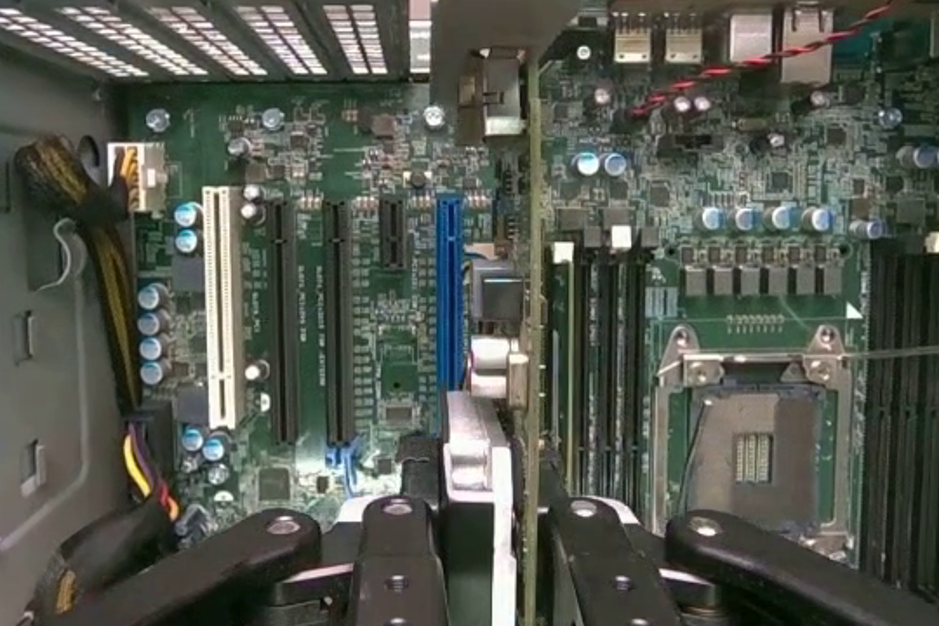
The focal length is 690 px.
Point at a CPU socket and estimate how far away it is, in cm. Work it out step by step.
Pixel: (760, 435)
Edges: (651, 437), (851, 440)
Size in pixels = √((851 - 651)² + (440 - 437)²) = 200 px
True size ≈ 7.8 cm
Depth = focal length · true size / size in pixels = 690 · 7.8 / 200 = 26.9 cm
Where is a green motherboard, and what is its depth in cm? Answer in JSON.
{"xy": [367, 173], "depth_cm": 25.1}
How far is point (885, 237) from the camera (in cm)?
25.2
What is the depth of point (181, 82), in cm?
24.8
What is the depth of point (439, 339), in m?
0.251
